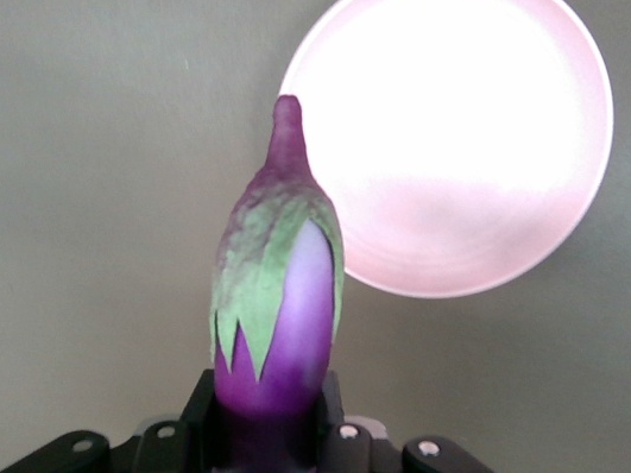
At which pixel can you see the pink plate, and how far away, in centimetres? (448,128), 29.9 cm
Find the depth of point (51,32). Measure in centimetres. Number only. 30.6
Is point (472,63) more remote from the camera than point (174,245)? no
